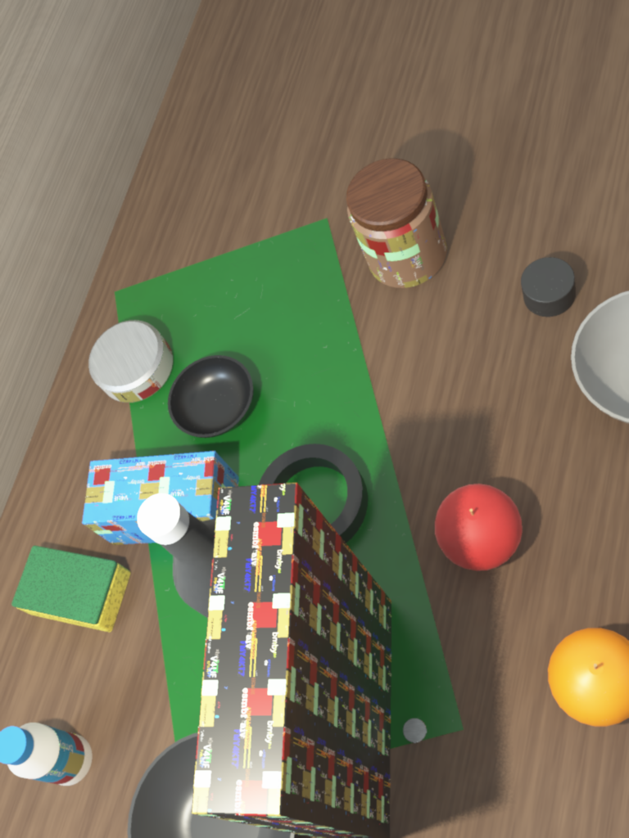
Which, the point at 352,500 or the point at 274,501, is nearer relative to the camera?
the point at 274,501

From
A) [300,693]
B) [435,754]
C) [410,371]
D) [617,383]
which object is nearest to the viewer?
[300,693]

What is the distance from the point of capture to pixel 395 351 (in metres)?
1.027

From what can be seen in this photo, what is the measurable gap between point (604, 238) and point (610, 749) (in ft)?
1.603

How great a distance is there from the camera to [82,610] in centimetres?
96.0

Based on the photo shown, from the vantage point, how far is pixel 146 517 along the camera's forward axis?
677mm

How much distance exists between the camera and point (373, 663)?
2.714ft

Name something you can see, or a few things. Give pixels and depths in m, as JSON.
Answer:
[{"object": "box", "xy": [293, 674], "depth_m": 0.618}, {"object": "sponge", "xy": [71, 587], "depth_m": 0.973}]

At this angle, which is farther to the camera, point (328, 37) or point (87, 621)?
point (328, 37)

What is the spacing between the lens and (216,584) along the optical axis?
64.2 centimetres

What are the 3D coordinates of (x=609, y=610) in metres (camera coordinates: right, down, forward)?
(0.251, 0.162, 0.866)

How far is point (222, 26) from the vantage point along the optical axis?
50.72 inches

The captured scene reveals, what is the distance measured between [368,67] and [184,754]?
78.7 cm

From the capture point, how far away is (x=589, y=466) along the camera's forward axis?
36.35 inches

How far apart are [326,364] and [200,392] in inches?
5.34

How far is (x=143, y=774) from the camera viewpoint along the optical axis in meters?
0.874

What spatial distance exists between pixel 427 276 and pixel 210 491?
316mm

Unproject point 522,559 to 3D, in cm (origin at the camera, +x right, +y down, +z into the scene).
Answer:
(18.5, 12.4, 90.4)
